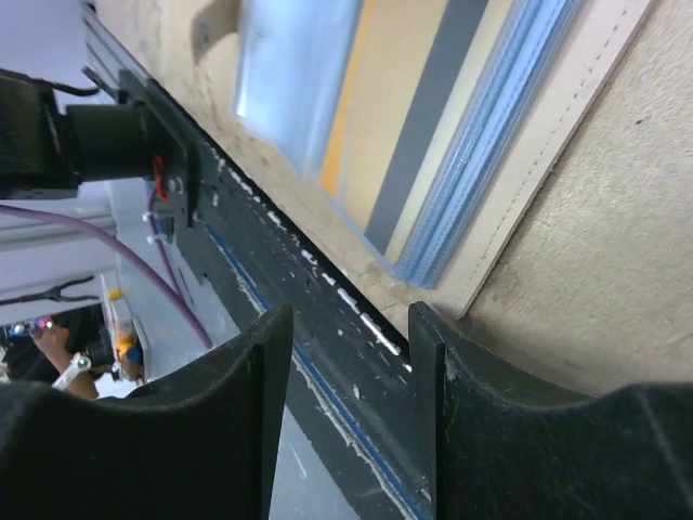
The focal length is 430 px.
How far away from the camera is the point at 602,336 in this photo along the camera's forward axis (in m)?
0.109

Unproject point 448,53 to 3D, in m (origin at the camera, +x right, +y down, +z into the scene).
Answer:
(0.026, -0.059, 0.117)

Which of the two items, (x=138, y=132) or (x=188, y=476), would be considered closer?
(x=188, y=476)

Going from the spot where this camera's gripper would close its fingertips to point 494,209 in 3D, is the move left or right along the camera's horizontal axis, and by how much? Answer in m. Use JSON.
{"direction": "right", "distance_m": 0.043}

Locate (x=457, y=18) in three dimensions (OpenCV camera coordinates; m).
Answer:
(0.028, -0.066, 0.112)

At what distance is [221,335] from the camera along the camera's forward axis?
13.89 inches

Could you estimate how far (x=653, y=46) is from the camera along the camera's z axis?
0.285ft

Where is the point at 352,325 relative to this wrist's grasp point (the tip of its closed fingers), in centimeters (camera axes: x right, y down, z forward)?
(0.1, 1.2, 4.8)

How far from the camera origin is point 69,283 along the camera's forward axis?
82.6 cm

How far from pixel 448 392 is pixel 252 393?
0.041 metres

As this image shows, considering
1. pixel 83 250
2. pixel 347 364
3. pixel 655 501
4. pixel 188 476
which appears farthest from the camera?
pixel 83 250

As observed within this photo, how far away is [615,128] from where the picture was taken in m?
0.096

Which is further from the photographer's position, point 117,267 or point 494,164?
point 117,267

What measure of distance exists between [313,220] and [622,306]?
142 mm

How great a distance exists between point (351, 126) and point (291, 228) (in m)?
0.090

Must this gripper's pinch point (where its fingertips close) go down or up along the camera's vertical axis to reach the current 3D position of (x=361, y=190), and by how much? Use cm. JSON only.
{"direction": "up", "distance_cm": 4.3}

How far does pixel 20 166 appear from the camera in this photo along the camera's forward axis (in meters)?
0.287

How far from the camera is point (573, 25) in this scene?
0.316 feet

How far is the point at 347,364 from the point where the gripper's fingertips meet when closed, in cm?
6.8

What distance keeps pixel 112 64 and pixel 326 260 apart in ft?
1.423

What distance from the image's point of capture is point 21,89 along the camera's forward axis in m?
0.291

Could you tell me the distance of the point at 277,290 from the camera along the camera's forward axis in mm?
254

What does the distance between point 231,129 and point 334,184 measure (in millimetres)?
132

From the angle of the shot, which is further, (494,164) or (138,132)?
(138,132)

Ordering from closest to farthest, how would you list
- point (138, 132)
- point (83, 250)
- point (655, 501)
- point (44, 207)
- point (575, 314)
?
1. point (655, 501)
2. point (575, 314)
3. point (138, 132)
4. point (44, 207)
5. point (83, 250)

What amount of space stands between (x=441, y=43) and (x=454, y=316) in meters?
0.087

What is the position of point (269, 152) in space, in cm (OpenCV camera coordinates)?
(-4.6, -6.2, 23.2)
